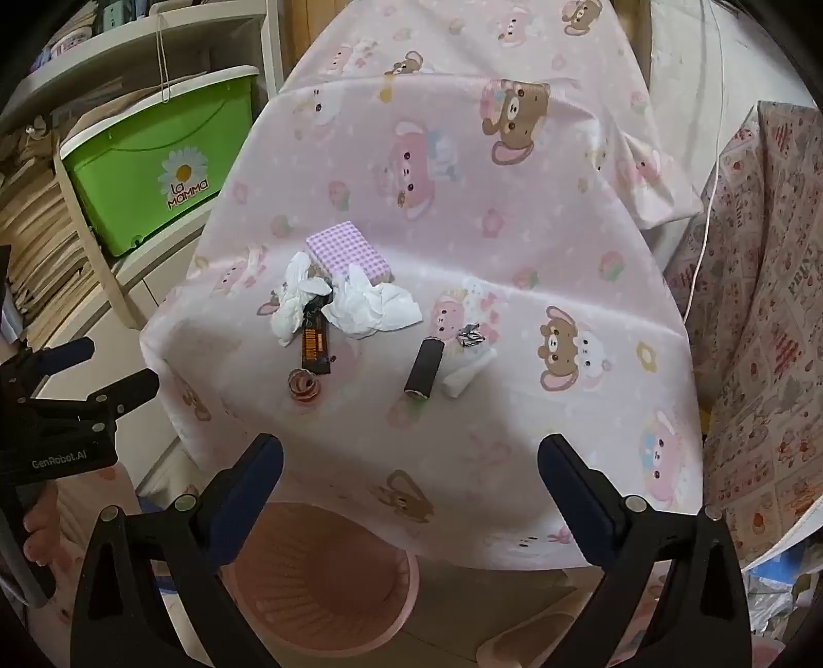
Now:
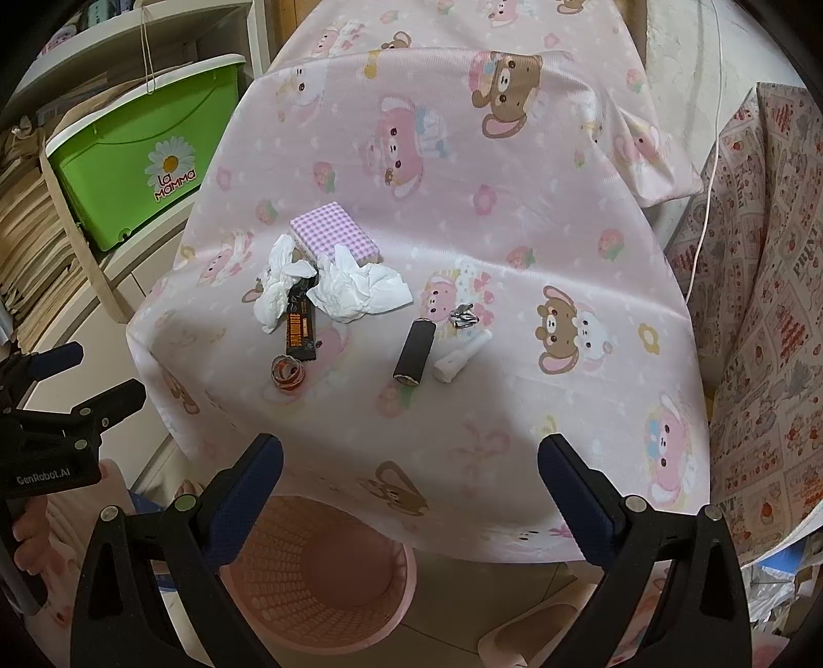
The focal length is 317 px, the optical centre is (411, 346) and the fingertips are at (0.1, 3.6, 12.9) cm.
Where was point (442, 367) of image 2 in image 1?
[449, 383]
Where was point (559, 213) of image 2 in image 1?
[563, 236]
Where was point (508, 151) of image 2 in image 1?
[516, 177]
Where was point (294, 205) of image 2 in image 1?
[309, 222]
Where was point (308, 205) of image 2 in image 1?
[323, 223]
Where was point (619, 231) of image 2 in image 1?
[619, 254]
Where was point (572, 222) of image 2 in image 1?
[575, 245]
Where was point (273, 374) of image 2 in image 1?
[290, 386]
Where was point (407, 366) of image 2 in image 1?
[417, 381]
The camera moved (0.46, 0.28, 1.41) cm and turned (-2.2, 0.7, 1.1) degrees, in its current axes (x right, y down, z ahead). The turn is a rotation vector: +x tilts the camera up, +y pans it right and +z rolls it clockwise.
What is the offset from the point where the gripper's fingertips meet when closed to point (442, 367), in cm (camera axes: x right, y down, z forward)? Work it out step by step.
Match in image 1: (449, 383)
Lens distortion: small
Corrected for the turn = (449, 383) rotated by (2.2, -0.7, -1.1) degrees = (446, 370)
Parallax in x = 446 - 442 = 4 px, too small to triangulate
Depth: about 20.3 cm
Right of the camera = (x - centre x) * depth / focal length = (442 - 411) * 20.3 / 317 = 2.0 cm
Down from the camera = (y - centre y) * depth / focal length = (367 - 346) * 20.3 / 317 = 1.3 cm
From the fingertips = (right, down, depth) - fingertips = (2.0, 1.3, 20.3) - (0.1, 3.6, 12.9) = (1.9, -2.3, 7.4) cm
Would closing now pinch that exact spot? no
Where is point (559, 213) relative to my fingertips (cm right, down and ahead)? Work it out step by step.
Match in image 1: (563, 236)
Lens distortion: too large to triangulate
Depth: about 21.7 cm
Right of the camera: about 11.9 cm
Down from the camera: about -10.6 cm
From the fingertips = (right, down, depth) - fingertips = (11.9, -10.6, 21.7) - (0.1, 3.6, 12.9) = (11.8, -14.2, 8.8) cm
Would closing now pinch that exact spot? no
